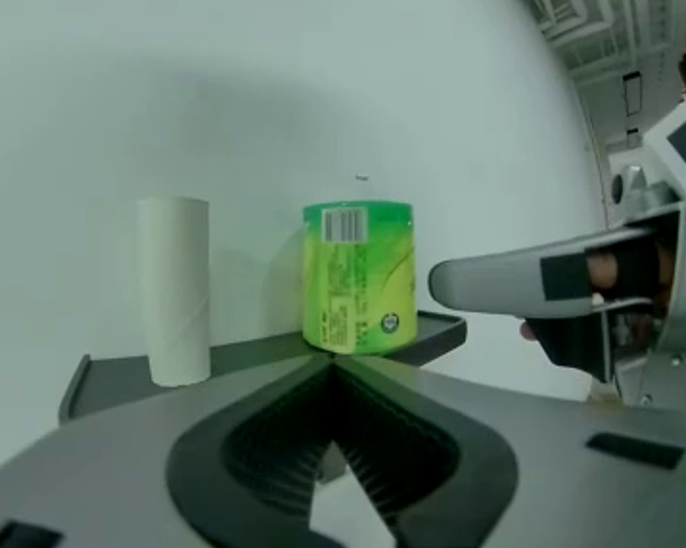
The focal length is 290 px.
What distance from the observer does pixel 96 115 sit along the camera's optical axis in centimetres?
14.5

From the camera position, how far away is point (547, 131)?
0.776 m

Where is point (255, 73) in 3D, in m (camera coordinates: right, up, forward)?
(-0.080, 0.181, 0.217)

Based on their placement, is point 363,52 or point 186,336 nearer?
point 186,336

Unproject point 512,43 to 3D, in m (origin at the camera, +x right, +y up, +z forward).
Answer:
(0.582, 0.737, 0.693)

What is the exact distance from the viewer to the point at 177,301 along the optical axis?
141 mm

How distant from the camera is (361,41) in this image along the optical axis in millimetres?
296

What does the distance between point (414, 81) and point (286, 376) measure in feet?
1.406

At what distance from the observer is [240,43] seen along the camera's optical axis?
0.205m

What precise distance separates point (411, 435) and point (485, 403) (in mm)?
22

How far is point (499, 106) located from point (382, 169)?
46.5 centimetres

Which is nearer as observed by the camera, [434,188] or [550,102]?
[434,188]

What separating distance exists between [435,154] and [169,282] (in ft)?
1.224

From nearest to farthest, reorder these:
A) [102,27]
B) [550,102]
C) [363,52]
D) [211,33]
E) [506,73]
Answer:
[102,27] → [211,33] → [363,52] → [506,73] → [550,102]

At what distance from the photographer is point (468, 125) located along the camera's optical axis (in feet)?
1.463

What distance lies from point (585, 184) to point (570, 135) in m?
0.268

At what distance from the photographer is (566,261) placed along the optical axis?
104 mm

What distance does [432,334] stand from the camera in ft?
0.712

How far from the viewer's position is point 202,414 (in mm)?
70

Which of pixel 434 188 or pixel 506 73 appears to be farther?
pixel 506 73

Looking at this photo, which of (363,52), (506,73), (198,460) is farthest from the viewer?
(506,73)

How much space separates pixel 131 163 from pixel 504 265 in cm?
23.7

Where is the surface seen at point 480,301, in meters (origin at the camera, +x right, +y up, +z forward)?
(0.063, -0.014, 0.129)
